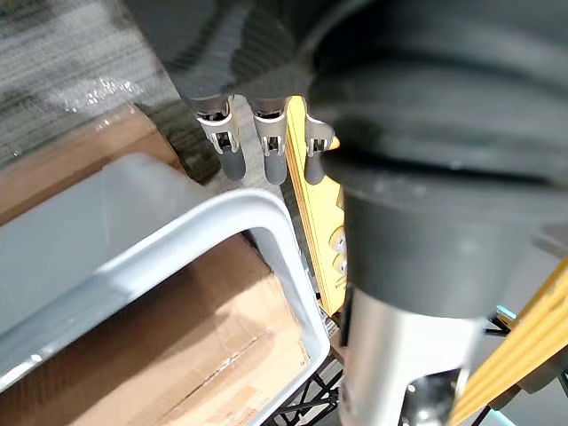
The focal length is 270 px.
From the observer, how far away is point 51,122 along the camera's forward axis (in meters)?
0.467

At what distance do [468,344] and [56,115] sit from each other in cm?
64.4

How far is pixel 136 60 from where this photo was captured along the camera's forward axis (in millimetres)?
502

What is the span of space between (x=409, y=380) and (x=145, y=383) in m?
0.217

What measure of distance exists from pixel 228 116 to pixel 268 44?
0.062 m

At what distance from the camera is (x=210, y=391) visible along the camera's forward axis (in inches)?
10.86

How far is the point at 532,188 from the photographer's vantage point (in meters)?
0.048

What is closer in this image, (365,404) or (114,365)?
(365,404)

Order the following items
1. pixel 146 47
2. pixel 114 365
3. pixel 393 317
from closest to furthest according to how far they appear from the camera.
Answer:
pixel 393 317
pixel 114 365
pixel 146 47

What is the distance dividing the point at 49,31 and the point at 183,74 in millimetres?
546

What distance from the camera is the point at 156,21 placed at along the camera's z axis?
0.200 feet

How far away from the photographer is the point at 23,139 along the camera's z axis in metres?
0.451

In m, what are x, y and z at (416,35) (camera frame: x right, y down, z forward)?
(0.020, -0.030, 0.043)

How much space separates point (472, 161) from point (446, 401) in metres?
0.058

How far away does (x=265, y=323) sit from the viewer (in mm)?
276

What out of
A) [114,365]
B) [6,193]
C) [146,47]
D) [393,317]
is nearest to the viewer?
[393,317]

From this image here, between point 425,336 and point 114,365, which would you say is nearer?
point 425,336

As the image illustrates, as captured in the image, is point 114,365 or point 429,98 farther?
point 114,365

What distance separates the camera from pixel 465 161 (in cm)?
4.8

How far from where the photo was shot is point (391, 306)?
6.2 cm

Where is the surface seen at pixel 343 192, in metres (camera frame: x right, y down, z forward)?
(0.013, -0.007, 0.065)

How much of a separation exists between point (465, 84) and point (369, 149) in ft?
0.061

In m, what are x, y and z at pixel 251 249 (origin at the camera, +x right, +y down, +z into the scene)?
(-0.037, 0.026, 0.246)
